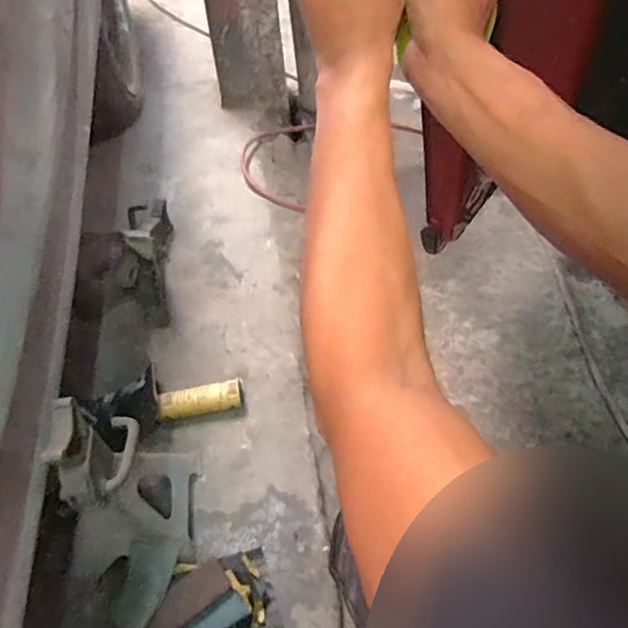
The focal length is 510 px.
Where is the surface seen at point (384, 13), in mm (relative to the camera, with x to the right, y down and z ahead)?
(45, -185, 322)

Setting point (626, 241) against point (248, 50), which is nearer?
point (626, 241)

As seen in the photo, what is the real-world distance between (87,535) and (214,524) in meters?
0.178

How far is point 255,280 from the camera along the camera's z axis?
1.159 metres

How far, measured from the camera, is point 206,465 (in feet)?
2.817

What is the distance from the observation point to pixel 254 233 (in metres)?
1.265

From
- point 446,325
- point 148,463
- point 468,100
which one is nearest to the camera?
point 468,100

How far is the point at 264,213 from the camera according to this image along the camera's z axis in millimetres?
1317

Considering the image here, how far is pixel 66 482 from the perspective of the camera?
61.6 cm

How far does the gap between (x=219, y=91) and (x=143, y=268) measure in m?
0.850

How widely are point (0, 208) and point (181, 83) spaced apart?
1314 millimetres

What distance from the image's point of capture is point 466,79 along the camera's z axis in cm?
33.8

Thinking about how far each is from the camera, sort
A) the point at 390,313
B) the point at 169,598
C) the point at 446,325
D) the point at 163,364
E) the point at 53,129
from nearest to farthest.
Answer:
the point at 390,313 → the point at 169,598 → the point at 53,129 → the point at 163,364 → the point at 446,325

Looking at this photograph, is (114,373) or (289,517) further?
(114,373)

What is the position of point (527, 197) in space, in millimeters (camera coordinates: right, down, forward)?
(143, -77, 337)

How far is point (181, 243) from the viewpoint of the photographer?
1251 millimetres

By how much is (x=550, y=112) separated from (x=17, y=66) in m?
0.788

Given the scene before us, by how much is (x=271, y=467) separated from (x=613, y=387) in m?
0.683

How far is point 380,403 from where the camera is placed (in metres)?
0.238

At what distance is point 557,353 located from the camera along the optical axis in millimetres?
1052

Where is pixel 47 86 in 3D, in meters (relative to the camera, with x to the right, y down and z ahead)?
(-0.436, -0.370, 0.875)

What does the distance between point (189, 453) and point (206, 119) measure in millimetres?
1136

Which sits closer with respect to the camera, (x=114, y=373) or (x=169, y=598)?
(x=169, y=598)
